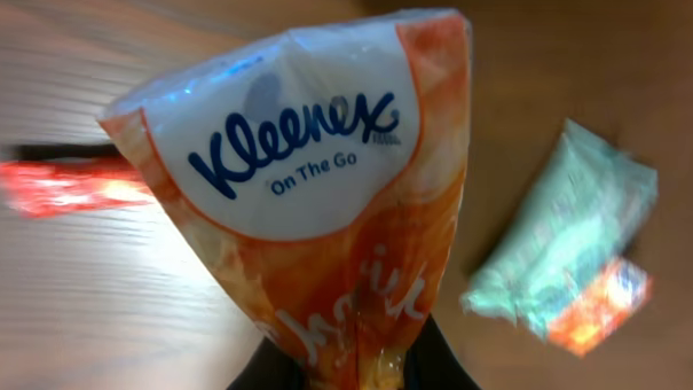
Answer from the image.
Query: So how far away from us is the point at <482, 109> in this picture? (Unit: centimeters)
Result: approximately 20.6 centimeters
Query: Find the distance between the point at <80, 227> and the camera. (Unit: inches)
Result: approximately 7.6 inches
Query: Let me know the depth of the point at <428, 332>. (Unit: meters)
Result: approximately 0.072 meters
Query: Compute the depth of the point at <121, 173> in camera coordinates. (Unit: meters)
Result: approximately 0.175 meters
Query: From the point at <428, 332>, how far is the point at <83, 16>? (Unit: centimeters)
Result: approximately 17.7 centimeters
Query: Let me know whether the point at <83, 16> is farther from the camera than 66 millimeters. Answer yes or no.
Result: yes
